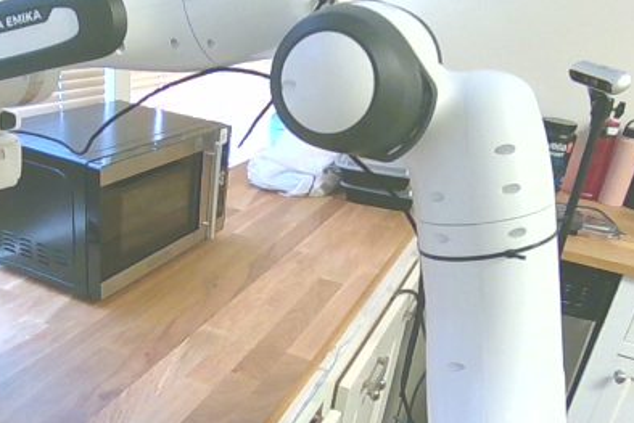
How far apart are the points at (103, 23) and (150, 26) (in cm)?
3.8
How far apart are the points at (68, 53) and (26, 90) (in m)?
0.15
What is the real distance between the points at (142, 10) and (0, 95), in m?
0.20
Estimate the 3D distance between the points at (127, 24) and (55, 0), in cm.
6.0
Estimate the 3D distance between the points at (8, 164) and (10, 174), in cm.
1.4
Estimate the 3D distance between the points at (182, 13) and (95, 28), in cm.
7.1
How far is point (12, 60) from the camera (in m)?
0.54
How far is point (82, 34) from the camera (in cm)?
51.9
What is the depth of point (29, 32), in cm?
53.0
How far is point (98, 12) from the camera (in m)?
0.51
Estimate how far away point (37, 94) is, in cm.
67.8
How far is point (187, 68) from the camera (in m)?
0.57
